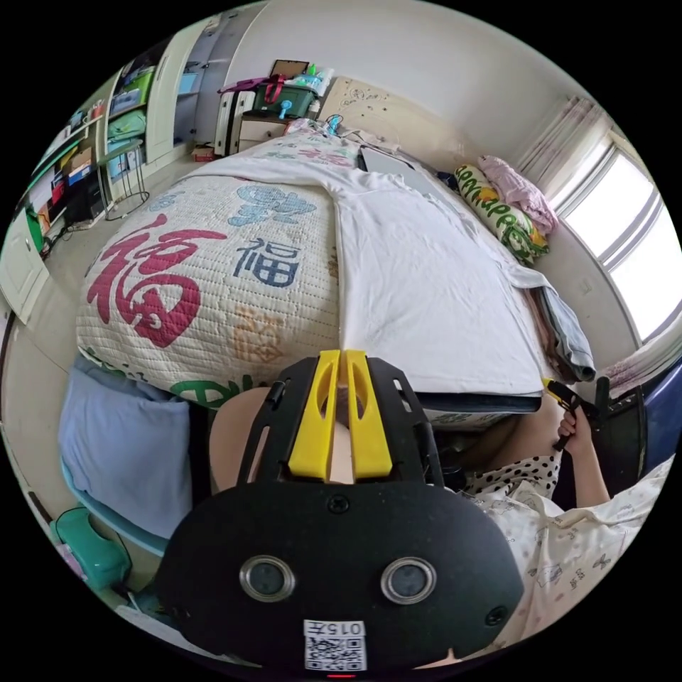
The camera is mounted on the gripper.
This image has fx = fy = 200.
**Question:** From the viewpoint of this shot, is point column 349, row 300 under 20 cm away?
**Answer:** No.

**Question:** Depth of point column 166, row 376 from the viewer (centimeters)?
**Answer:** 29.4

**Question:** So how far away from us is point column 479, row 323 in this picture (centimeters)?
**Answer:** 48.9

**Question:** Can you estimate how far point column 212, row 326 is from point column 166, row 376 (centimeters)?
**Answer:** 15.6

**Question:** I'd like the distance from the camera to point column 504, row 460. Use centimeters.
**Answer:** 61.0

